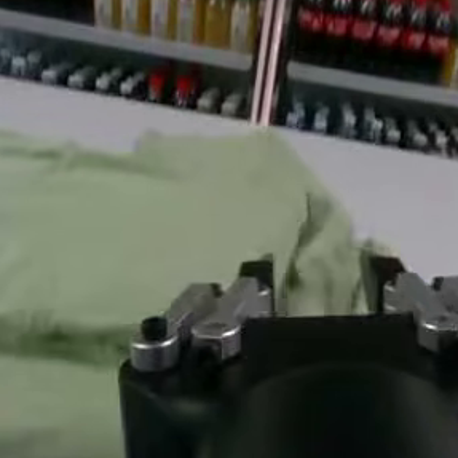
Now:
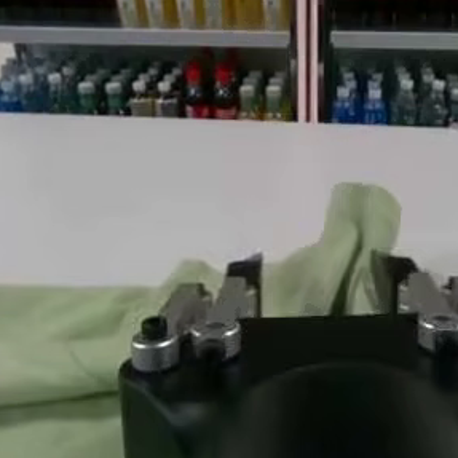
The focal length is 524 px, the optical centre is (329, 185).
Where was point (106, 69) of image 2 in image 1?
[70, 62]
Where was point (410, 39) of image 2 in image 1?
[358, 80]
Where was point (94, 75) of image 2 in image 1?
[58, 66]
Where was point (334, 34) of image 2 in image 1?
[291, 65]
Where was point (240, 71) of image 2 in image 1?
[199, 85]
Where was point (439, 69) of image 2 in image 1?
[379, 111]
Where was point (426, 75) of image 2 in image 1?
[368, 115]
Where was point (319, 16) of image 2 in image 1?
[280, 48]
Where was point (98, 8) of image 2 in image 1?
[72, 6]
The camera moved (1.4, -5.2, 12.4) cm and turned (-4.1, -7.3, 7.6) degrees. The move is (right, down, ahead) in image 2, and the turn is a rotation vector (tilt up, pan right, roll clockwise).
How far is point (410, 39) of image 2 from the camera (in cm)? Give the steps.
Same point in image 1: (358, 80)
Lens distortion: small
Without the rotation = (358, 80) rotated by (4.1, 7.3, -7.6) degrees = (410, 31)
Disparity in y = 31 - 39 = -8 px, too small to triangulate
Depth: about 127.3 cm
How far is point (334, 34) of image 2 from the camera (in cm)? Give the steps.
Same point in image 1: (291, 65)
Lens distortion: small
Without the rotation = (291, 65) rotated by (4.1, 7.3, -7.6) degrees = (339, 27)
Disparity in y = 27 - 34 = -7 px, too small to triangulate
Depth: about 126.9 cm
